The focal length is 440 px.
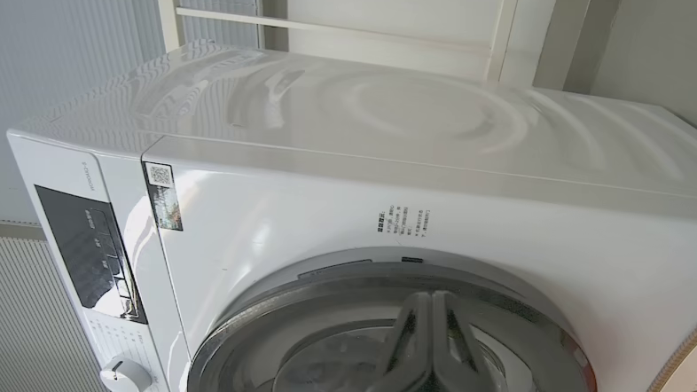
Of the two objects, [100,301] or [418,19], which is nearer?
[100,301]

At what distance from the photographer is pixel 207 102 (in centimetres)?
58.1

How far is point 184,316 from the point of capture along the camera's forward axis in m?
0.502

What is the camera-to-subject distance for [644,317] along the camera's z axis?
42.5cm

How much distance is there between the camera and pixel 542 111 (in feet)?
2.284

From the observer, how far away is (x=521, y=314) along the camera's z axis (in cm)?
39.0

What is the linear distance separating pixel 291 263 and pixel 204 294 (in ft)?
0.354

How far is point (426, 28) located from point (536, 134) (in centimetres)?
82.4

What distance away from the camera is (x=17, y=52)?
1.407 m

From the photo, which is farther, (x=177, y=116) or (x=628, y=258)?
(x=177, y=116)

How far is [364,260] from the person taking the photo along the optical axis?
41.9 centimetres

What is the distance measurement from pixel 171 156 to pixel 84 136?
0.092 m

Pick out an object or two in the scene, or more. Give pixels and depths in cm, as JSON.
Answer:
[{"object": "knob", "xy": [125, 378], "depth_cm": 55.1}]

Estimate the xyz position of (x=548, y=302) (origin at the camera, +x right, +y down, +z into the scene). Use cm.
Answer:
(20.4, 10.8, 41.5)

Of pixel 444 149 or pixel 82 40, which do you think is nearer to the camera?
pixel 444 149

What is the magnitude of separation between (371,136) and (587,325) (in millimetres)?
325

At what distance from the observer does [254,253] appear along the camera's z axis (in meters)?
0.452

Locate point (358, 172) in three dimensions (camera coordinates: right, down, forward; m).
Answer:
(0.009, -0.021, 0.419)
